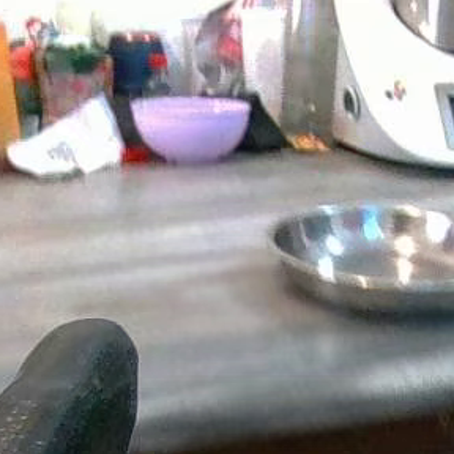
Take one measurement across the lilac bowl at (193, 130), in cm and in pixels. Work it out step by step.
Real size ≈ 12.1 cm
Endpoints: (139, 130), (245, 130)
Size in the image = 245 - 139 = 106 px
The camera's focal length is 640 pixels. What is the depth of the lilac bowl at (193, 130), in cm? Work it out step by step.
Depth = focal length × real size / size in the image = 640 × 12.1 / 106 = 73.1 cm
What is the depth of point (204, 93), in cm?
84.3
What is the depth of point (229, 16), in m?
0.82
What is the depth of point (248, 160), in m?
0.77
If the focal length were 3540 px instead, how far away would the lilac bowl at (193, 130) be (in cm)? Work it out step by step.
Depth = focal length × real size / size in the image = 3540 × 12.1 / 106 = 404.1 cm
